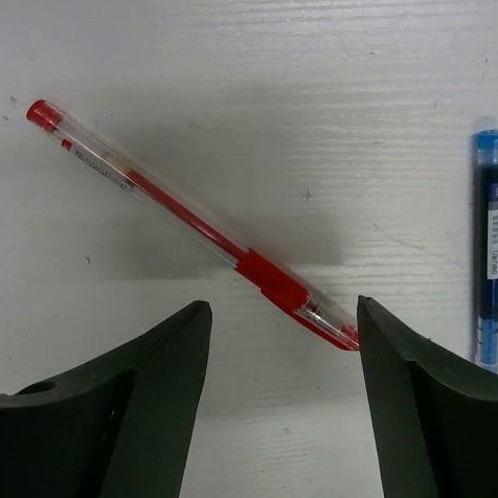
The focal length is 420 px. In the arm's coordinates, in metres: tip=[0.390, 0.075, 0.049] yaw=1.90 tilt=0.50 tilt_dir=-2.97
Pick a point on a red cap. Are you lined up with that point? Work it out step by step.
Red cap: pixel (41, 114)
Going straight down, the gripper lands at: (281, 285)
Offset right in the picture ~ -0.078 m
Offset up in the picture ~ 0.067 m
Picture right, in the arm's axes = (cos(yaw), sin(yaw)) = (cos(1.90), sin(1.90)) = (-0.323, 0.946)
Picture up, in the arm's axes = (-sin(yaw), cos(yaw)) = (-0.946, -0.323)
Move = offset right * picture right + offset up * picture up = -0.078 * (-0.323, 0.946) + 0.067 * (-0.946, -0.323) = (-0.038, -0.095) m
New position = tip + move = (0.390, 0.075) + (-0.038, -0.095) = (0.352, -0.020) m
Length of the move = sqrt((-0.038)**2 + (-0.095)**2) = 0.102 m
Lined up (within 0.02 m)? 0.102 >= 0.02, so no
